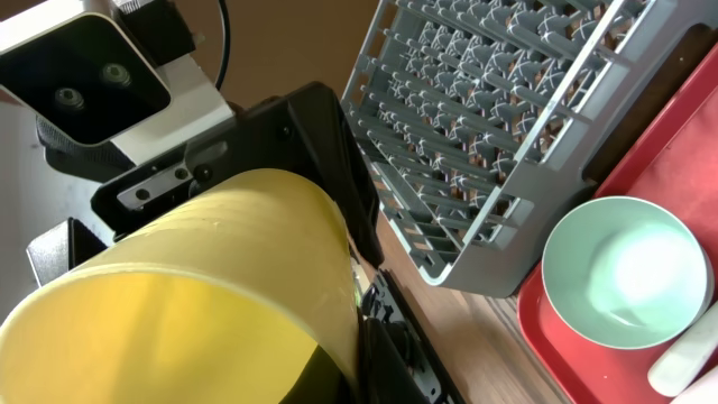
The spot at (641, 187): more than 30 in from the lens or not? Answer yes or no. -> No.
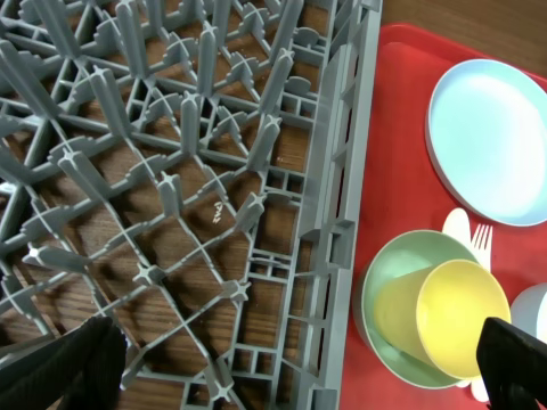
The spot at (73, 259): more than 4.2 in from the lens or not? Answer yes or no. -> Yes.
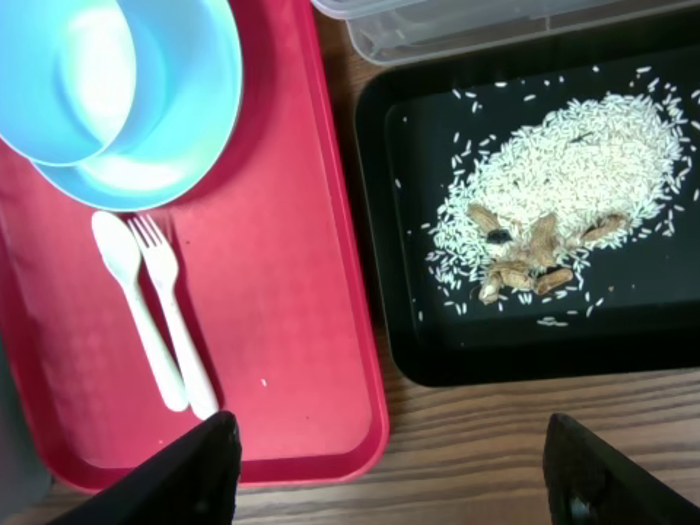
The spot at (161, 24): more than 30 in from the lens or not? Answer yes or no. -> No.
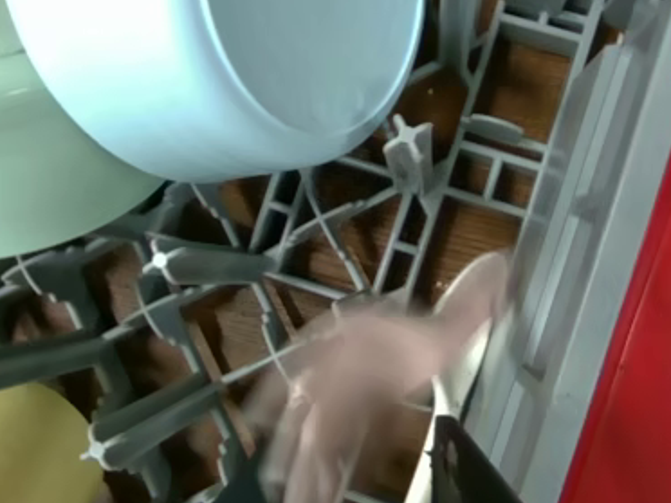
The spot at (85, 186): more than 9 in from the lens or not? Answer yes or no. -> No.
